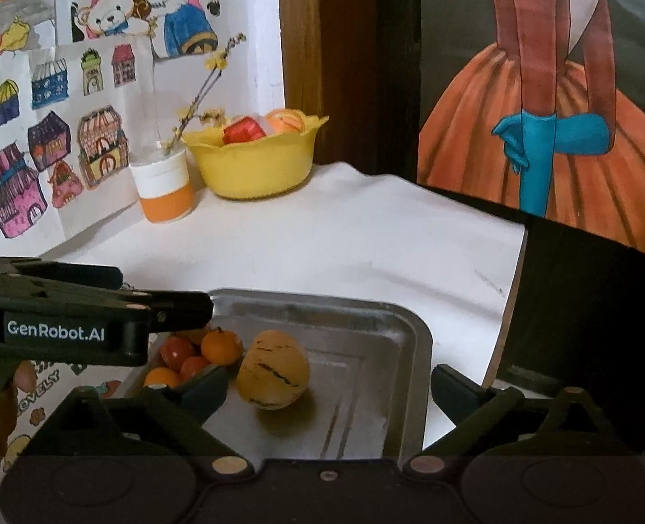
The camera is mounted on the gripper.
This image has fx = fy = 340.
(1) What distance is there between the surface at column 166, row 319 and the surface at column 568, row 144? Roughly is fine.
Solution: 0.71 meters
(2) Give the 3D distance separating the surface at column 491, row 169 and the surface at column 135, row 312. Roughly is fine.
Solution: 0.71 meters
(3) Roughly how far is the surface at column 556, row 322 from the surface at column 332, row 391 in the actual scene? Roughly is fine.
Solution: 0.76 meters
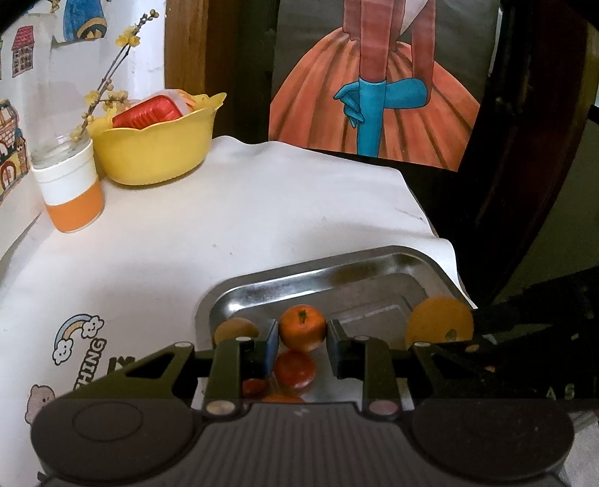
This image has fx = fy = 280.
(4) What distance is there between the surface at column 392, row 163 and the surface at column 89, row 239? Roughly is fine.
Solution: 0.74 meters
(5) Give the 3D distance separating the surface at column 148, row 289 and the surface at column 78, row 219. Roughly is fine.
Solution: 0.15 meters
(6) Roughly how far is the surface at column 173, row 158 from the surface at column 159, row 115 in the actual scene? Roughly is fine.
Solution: 0.06 meters
